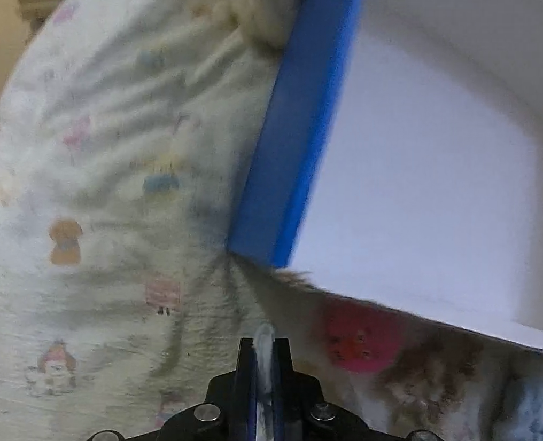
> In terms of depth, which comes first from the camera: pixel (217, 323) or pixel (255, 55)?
Pixel (217, 323).
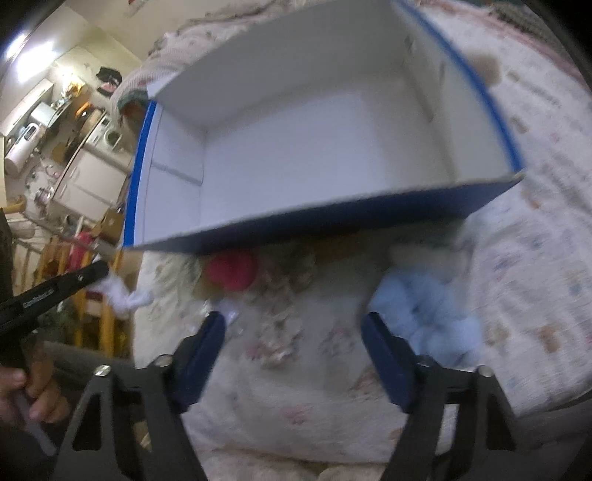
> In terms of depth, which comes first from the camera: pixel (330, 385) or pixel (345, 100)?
Pixel (330, 385).
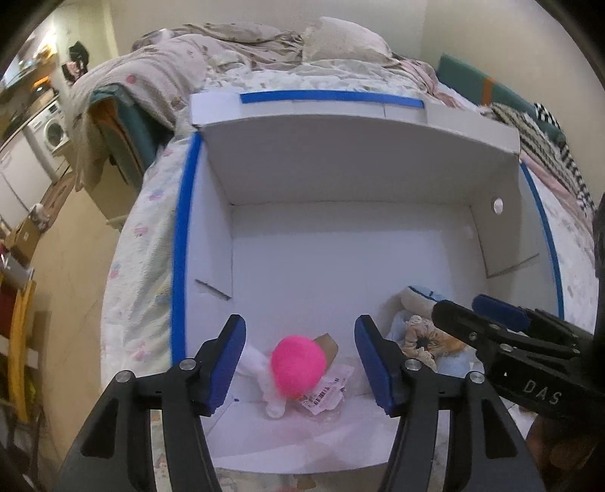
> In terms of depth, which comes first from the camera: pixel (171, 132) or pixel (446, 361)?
Pixel (446, 361).
